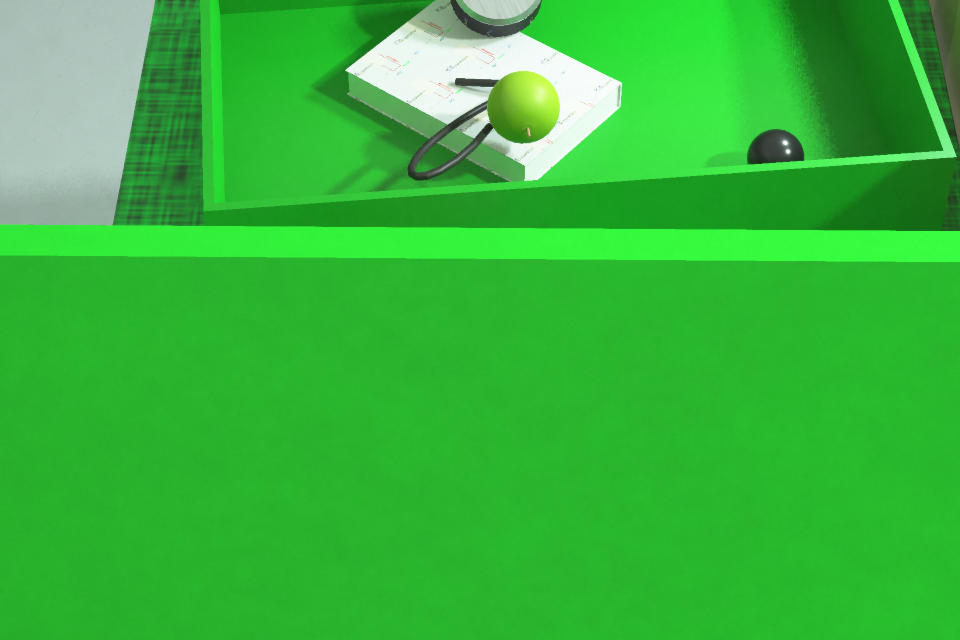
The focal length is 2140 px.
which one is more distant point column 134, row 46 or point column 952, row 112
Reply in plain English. I think point column 134, row 46.
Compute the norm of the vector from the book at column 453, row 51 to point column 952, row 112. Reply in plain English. ~0.46 m
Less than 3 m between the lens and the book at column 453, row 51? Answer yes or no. yes
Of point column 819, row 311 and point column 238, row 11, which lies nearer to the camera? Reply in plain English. I'd say point column 819, row 311.
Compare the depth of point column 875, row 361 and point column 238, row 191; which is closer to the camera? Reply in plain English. It looks like point column 875, row 361 is nearer.
